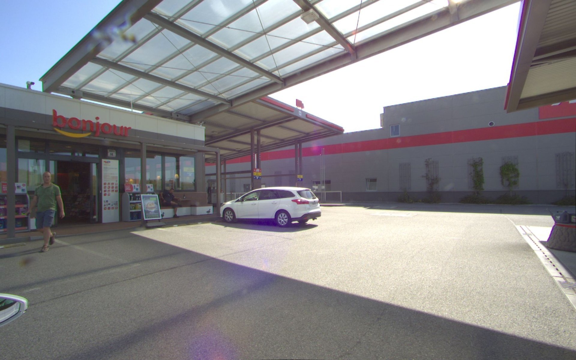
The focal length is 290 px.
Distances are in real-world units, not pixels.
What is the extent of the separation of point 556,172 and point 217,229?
25373 mm

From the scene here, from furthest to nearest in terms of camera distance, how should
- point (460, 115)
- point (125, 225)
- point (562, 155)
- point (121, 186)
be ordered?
point (460, 115)
point (562, 155)
point (121, 186)
point (125, 225)

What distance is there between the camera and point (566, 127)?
21.7 metres

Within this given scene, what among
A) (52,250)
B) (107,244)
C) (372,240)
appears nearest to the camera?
(52,250)

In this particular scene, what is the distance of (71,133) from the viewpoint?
8.95 metres

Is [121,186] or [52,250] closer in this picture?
[52,250]

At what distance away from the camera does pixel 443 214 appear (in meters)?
17.1

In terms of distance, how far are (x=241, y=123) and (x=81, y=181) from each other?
10.7m

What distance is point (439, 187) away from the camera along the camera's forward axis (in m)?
26.3

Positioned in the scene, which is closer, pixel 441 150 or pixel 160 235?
pixel 160 235

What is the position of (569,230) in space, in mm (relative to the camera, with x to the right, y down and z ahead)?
(6625, 1021, 6941)

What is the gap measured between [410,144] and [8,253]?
28.1 metres

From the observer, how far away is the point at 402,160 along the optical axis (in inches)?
1108

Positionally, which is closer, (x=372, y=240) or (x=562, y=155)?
(x=372, y=240)

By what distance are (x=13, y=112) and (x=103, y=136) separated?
2.57m

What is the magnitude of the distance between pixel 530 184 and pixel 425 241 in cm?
2069

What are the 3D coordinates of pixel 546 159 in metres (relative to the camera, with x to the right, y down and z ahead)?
(19.49, -1.87, 22.25)

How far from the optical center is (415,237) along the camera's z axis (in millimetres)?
9182

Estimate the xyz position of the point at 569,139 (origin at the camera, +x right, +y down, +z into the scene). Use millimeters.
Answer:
(20579, -3256, 21532)

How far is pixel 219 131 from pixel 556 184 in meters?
25.7

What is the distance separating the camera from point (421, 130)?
27.2m

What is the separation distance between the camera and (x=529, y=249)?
286 inches

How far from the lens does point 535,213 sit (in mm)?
17058
